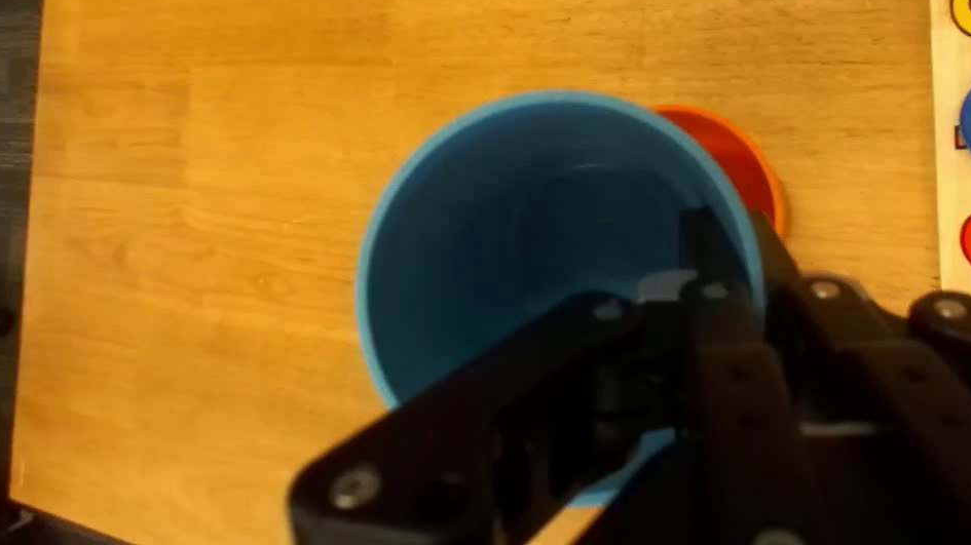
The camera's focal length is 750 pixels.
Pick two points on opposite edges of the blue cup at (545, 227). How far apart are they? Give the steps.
Real size: about 7.5 cm
Endpoints: (357, 277), (728, 180)
Apparent size = sqrt((728 - 357)^2 + (277 - 180)^2) = 383 px
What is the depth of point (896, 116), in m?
0.305
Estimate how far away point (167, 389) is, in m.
0.460
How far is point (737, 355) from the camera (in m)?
0.102
